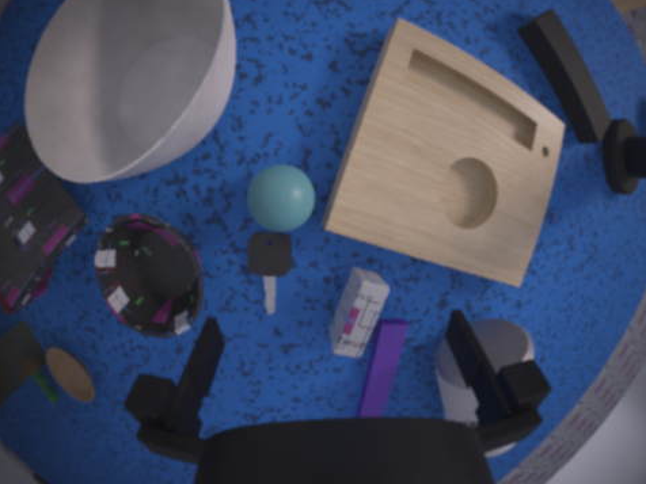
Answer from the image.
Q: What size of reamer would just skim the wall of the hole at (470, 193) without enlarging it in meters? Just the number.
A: 0.046
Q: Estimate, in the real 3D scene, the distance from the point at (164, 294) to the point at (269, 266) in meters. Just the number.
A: 0.078
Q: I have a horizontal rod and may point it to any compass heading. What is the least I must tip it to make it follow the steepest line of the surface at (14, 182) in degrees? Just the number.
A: 38
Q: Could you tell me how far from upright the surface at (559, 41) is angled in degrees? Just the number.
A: 90
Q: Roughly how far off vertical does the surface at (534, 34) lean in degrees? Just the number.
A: 1
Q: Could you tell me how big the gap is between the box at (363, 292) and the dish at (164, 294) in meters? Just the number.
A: 0.082
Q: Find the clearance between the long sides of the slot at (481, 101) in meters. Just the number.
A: 0.024
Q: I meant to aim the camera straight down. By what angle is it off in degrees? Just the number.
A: 14
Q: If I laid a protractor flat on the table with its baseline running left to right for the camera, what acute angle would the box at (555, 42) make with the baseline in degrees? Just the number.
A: 48
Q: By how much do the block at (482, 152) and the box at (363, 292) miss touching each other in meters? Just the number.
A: 0.021
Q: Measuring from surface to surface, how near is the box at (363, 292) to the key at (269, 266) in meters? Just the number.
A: 0.038
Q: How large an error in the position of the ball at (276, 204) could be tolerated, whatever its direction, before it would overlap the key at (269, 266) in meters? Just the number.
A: 0.009
